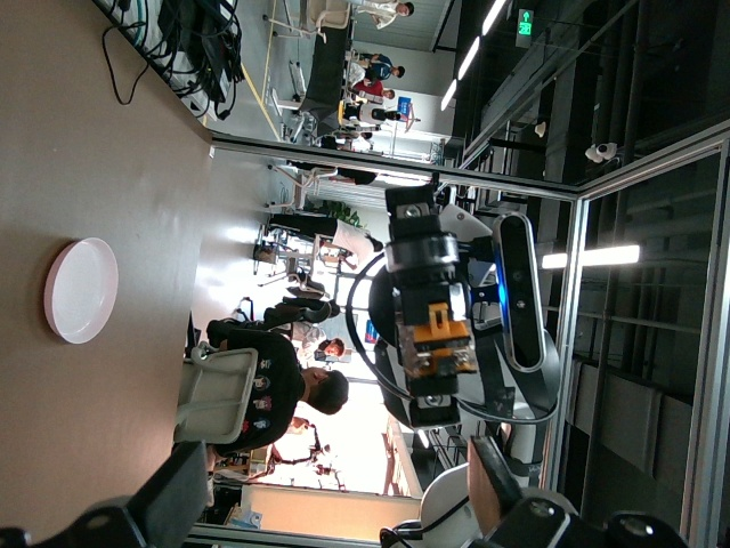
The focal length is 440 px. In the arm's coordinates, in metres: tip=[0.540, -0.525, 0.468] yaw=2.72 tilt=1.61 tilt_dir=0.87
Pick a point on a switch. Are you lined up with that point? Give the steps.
Switch: pixel (437, 340)
Where the gripper would land, going straight down: left of the picture
Error right in the picture ≈ 0.019 m
Error up in the picture ≈ -0.055 m
Picture right, in the arm's axes = (cos(yaw), sin(yaw)) = (cos(2.72), sin(2.72)) = (-0.912, 0.409)
Picture up, in the arm's axes = (-sin(yaw), cos(yaw)) = (-0.409, -0.912)
Move = error right * picture right + error up * picture up = 0.019 * (-0.912, 0.409) + (-0.055) * (-0.409, -0.912) = (0.005, 0.058) m
Goal = tip + move = (0.540, -0.525) + (0.005, 0.058) = (0.545, -0.467) m
Distance to move = sqrt(0.005^2 + 0.058^2) = 0.058 m
Lined up (within 0.02 m)? 0.058 >= 0.02, so no
